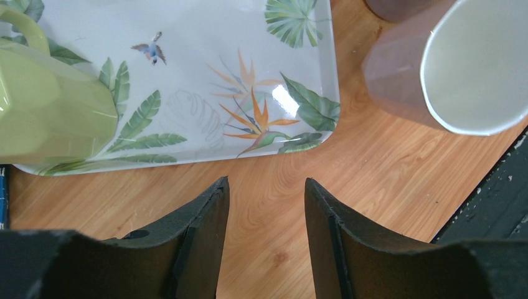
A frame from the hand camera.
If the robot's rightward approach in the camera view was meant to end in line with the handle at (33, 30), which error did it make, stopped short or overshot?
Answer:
overshot
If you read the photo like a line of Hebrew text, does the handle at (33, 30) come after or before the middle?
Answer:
after
